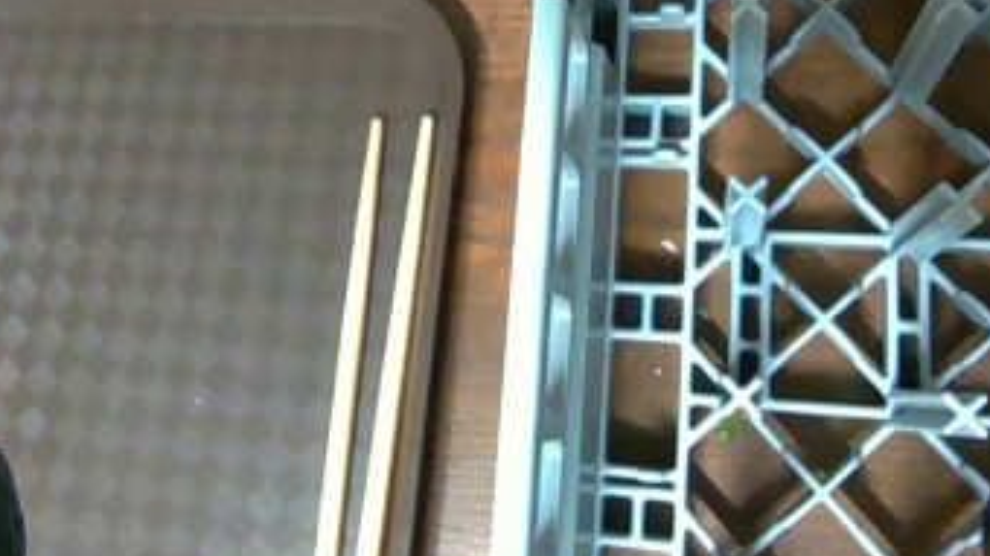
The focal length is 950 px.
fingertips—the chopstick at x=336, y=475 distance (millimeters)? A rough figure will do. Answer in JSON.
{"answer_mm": 267}

